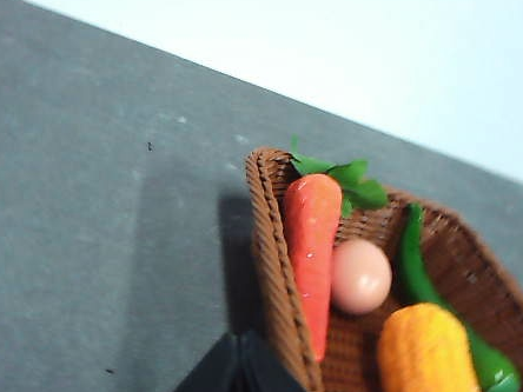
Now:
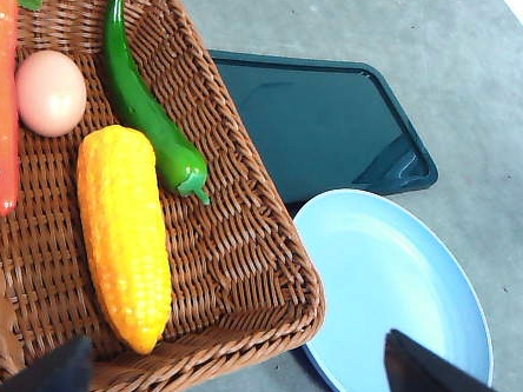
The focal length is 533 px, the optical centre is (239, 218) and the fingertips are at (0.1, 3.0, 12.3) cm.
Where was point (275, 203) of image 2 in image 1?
out of view
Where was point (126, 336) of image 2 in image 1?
out of view
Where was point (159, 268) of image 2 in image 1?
out of view
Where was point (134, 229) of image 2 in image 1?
out of view
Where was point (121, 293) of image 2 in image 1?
out of view
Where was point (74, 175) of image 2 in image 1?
[373, 353]
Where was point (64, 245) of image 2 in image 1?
out of view
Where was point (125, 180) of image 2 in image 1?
[446, 352]
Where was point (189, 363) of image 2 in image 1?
out of view
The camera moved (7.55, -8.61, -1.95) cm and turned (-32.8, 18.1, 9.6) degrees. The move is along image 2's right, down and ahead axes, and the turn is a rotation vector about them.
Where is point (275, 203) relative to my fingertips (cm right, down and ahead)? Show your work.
Match in image 1: out of view, so can't triangulate
Estimated depth ≈ 34.7 cm
Right of the camera = (x - centre x) · depth / focal length = (275 - 239) · 34.7 / 533 = 2.3 cm
Down from the camera = (y - centre y) · depth / focal length = (203 - 218) · 34.7 / 533 = -1.0 cm
From the fingertips = (right, down, depth) - fingertips = (2.3, -1.0, 34.7) - (0.1, 3.0, 12.3) = (2.2, -4.0, 22.4) cm
Between the fingers? no
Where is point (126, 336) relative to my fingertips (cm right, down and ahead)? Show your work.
Match in image 1: out of view, so can't triangulate
Estimated depth ≈ 28.1 cm
Right of the camera = (x - centre x) · depth / focal length = (126 - 239) · 28.1 / 533 = -6.0 cm
Down from the camera = (y - centre y) · depth / focal length = (336 - 218) · 28.1 / 533 = 6.2 cm
From the fingertips = (right, down, depth) - fingertips = (-6.0, 6.2, 28.1) - (0.1, 3.0, 12.3) = (-6.1, 3.2, 15.8) cm
Between the fingers? no
